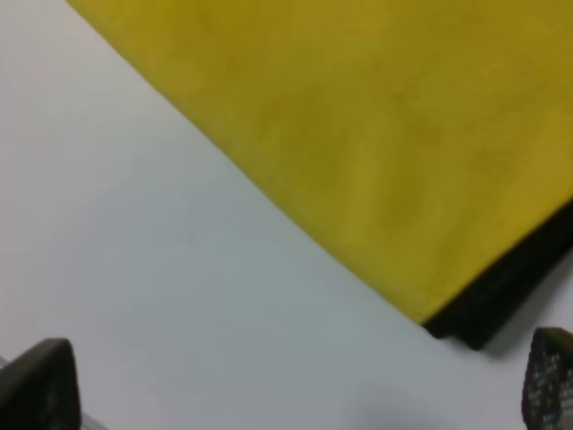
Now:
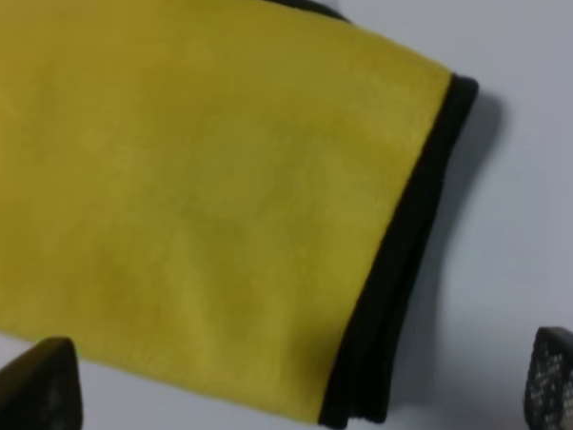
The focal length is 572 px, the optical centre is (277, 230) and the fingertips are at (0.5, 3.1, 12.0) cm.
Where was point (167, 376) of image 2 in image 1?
[313, 226]
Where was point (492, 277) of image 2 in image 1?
out of view
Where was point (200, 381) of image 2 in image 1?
[338, 244]
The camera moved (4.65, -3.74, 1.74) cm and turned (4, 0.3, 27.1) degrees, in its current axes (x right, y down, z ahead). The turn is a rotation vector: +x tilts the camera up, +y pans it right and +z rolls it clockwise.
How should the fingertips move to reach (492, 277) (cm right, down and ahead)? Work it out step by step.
Match in image 1: out of view, so can't triangulate
Depth by eye ≈ 20.9 cm
Right of the camera = (x - centre x) · depth / focal length = (492 - 277) · 20.9 / 572 = 7.9 cm
Down from the camera = (y - centre y) · depth / focal length = (277 - 230) · 20.9 / 572 = 1.7 cm
From the fingertips = (right, down, depth) - fingertips = (7.9, 1.7, 20.9) - (0.5, 3.1, 12.0) = (7.4, -1.4, 8.9) cm
Would the fingertips close on that exact spot? no
